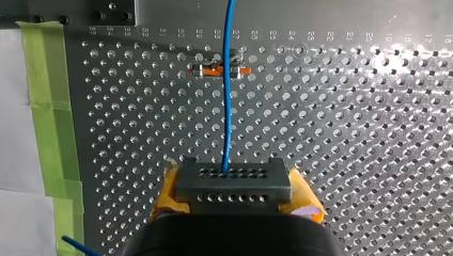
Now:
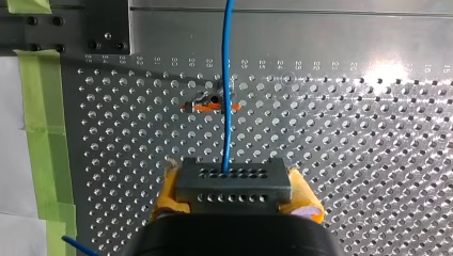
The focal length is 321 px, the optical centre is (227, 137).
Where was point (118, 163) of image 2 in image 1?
[124, 140]
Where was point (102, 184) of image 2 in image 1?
[108, 160]
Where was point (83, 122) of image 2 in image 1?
[89, 97]
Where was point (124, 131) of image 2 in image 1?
[130, 107]
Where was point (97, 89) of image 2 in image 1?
[102, 62]
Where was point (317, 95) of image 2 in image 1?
[331, 67]
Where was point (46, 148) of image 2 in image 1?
[51, 124]
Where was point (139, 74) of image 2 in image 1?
[144, 46]
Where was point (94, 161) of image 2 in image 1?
[100, 137]
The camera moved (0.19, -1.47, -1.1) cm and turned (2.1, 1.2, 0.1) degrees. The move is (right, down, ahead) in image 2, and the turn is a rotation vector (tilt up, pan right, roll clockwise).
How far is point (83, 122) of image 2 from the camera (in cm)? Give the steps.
Match in image 1: (89, 97)
Lens distortion: small
Without the rotation = (89, 97) rotated by (-2.1, -1.2, -0.1) degrees = (81, 109)
Parallax in y = 109 - 122 = -13 px
Pixels from centre = 109 - 137 = -28 px
Depth = (focal length × move down - pixels from centre × move ahead) / parallax = (321 × (-1.47) - (-28) × (-1.1)) / (-13) = (-471.87 - 30.8) / (-13) = -502.67 / (-13) = 38.7 cm
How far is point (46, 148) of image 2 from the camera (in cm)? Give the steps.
Match in image 1: (51, 124)
Lens distortion: small
Without the rotation = (51, 124) rotated by (-2.1, -1.2, -0.1) degrees = (42, 136)
Parallax in y = 136 - 148 = -12 px
Pixels from centre = 136 - 137 = -1 px
Depth = (focal length × move down - pixels from centre × move ahead) / parallax = (321 × (-1.47) - (-1) × (-1.1)) / (-12) = (-471.87 - 1.1) / (-12) = -472.97 / (-12) = 39.4 cm
